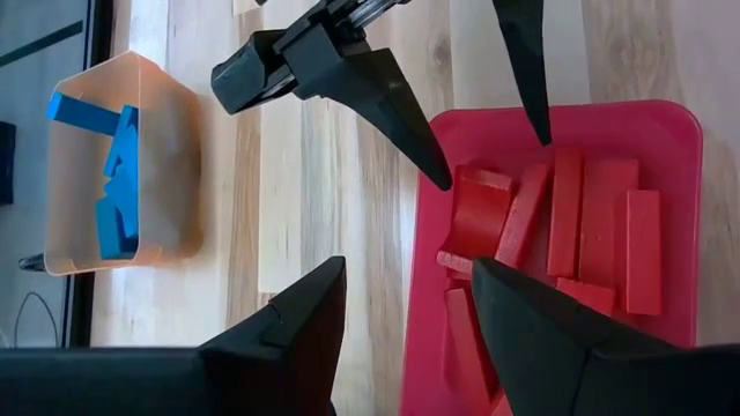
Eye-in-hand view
lateral correction for the blue block at pixel (x=73, y=111) (centimetres; positive means right):
-29.5
gripper-frame offset to the red plastic bin at pixel (x=643, y=131) (centimetres; use signs: + is right and down and forward):
(+13.0, -2.9, +10.0)
forward distance from fingertips along the gripper's axis to the blue block at pixel (x=73, y=111) (centimetres):
26.4
the blue block at pixel (x=73, y=111) vertical misalignment, end effector frame (centimetres; use signs: + is down):
-2.5
